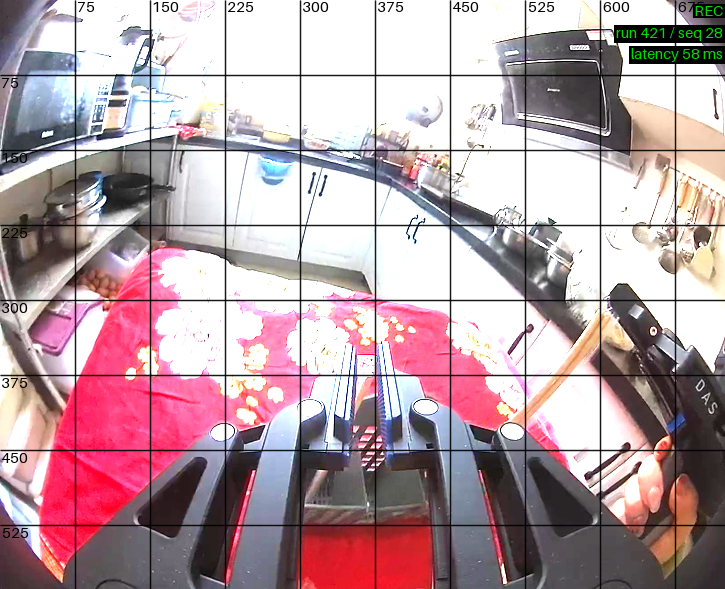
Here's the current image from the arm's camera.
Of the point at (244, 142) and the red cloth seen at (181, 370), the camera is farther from the point at (244, 142).
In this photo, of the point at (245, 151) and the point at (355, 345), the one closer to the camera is the point at (355, 345).
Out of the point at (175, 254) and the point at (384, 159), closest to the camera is the point at (175, 254).
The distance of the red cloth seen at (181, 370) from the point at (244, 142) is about 4 feet.
